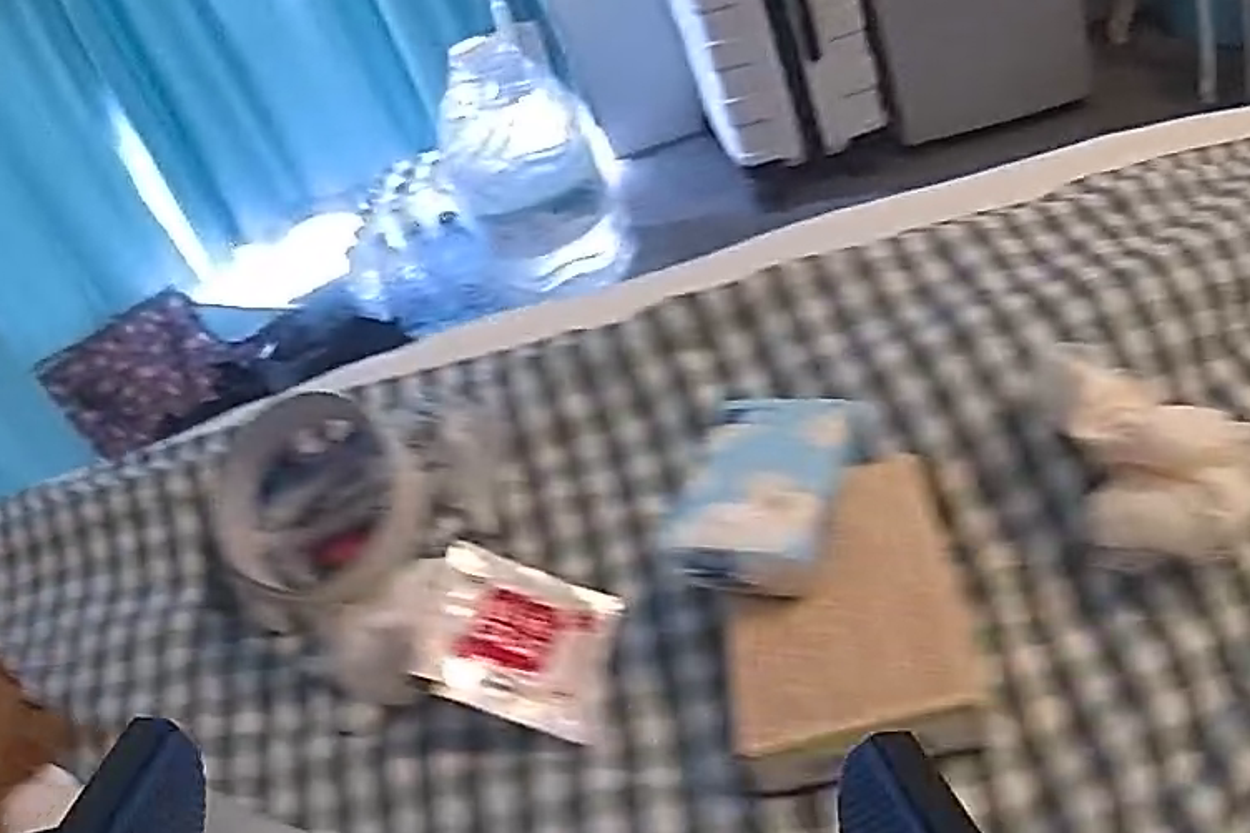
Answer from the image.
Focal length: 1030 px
From the camera's view, which side of the blue pack should you push, left or right, to slide it toward the red-and-white packet at (517, 639)?
Answer:
right
Starting at the red-and-white packet at (517, 639) and applying the offset to the blue pack twice, on which side of the blue pack do you land, right or left?
Answer:
right
To push the white plush away from the brown notebook, which side of the white plush does my hand go on, left or right, from the camera's view?
Answer:
left
Suppose two copies of the brown notebook slid sideways at the same speed in opposite directions. Which way, left or right, is the one that exits the photo first going?
Answer:
right
